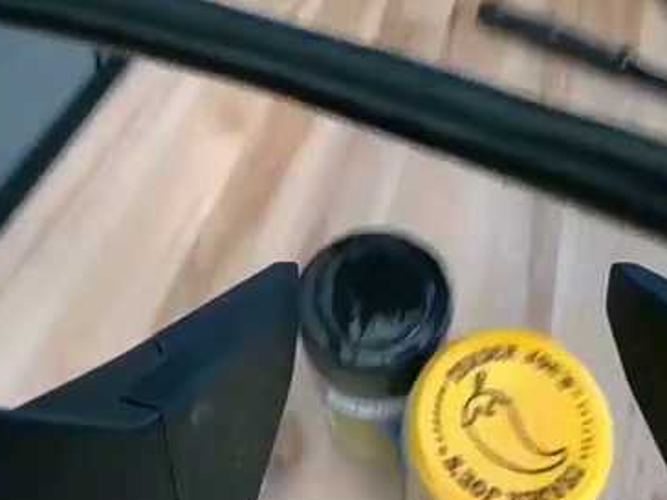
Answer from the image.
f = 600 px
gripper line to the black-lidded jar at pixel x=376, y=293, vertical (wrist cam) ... 3 cm down
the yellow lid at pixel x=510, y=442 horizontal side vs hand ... Right
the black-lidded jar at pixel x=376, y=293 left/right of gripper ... Left
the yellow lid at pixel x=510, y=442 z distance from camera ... 14 cm
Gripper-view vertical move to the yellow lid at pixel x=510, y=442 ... Down
